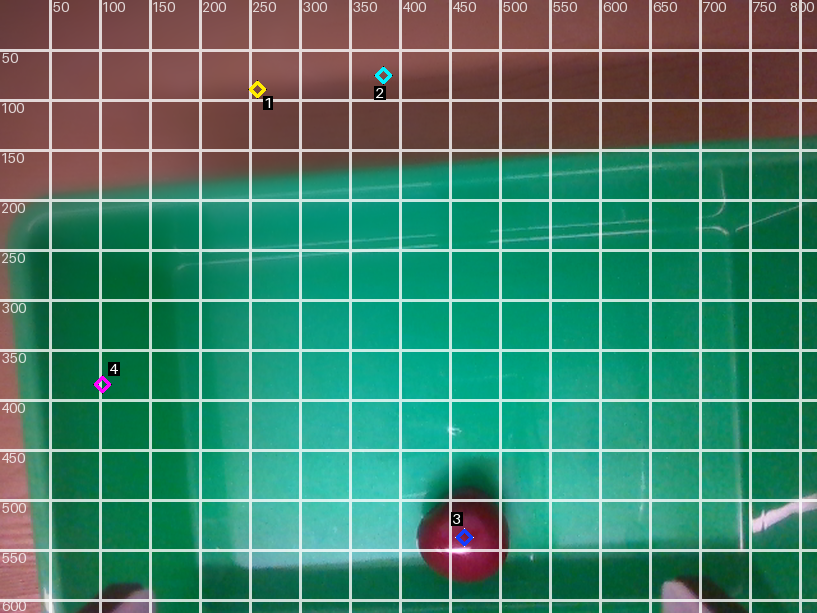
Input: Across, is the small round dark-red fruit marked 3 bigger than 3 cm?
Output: yes
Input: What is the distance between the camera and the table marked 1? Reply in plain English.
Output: It's about 47.8 cm away.
